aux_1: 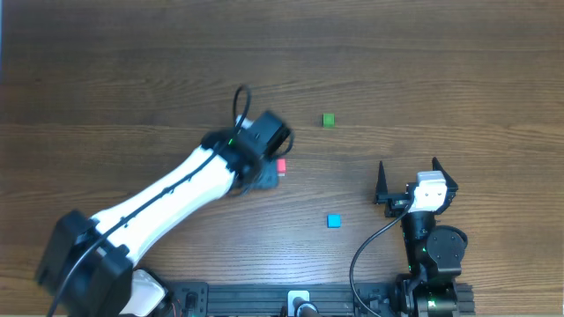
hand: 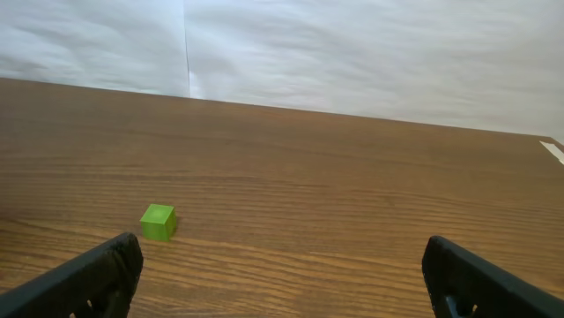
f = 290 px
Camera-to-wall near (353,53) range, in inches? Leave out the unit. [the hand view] 22
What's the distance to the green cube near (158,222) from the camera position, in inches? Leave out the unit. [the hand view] 12
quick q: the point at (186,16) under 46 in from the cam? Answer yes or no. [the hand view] Yes.
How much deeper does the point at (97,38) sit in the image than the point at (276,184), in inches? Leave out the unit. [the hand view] 7
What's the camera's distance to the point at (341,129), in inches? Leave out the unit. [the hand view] 22
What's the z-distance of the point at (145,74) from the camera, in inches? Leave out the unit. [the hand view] 24
